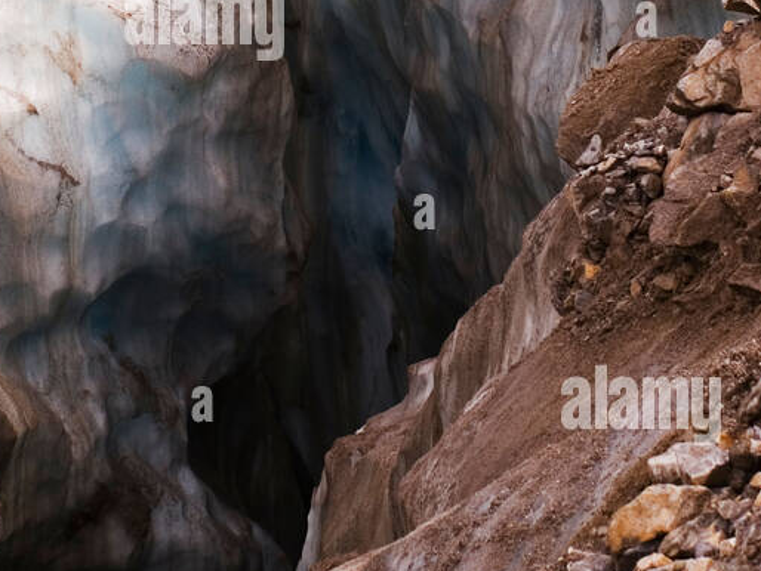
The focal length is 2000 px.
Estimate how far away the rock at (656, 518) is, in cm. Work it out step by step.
Edges: (610, 551), (703, 487)
Actual size ≈ 32.5 cm
Size in the image = sqrt((703 - 610)^2 + (551 - 487)^2) = 113 px
Depth = focal length * actual size / size in the image = 2000 * 32.5 / 113 = 575.2 cm
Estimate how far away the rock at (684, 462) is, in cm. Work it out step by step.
Edges: (647, 463), (730, 463)
Actual size ≈ 24.5 cm
Size in the image = 730 - 647 = 83 px
Depth = focal length * actual size / size in the image = 2000 * 24.5 / 83 = 590.4 cm
